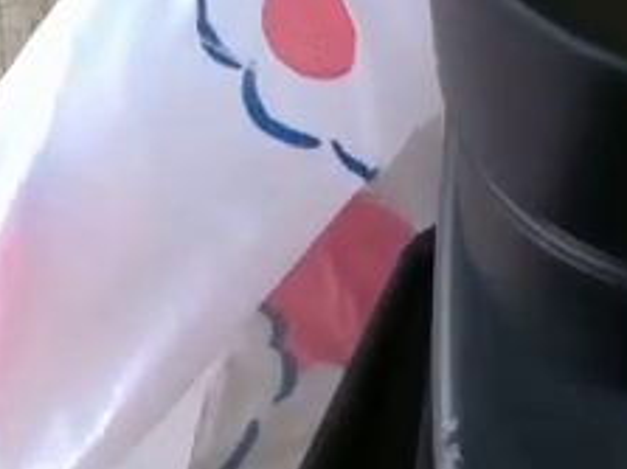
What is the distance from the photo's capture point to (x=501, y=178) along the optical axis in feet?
0.179

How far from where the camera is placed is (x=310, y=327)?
181mm

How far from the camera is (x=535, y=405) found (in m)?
0.067

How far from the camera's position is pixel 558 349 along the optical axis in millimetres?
64

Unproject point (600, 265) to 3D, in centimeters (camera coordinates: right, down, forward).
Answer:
(1.7, 0.2, 5.3)

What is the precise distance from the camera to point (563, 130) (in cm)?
4.6

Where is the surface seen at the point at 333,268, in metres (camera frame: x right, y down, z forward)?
(0.005, 0.007, 0.184)

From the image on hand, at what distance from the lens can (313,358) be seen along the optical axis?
0.179 metres

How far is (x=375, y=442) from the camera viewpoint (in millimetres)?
89

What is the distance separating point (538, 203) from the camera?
5.2cm

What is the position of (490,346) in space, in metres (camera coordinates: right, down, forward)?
(0.013, 0.009, 0.069)

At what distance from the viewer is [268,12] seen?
0.097 metres
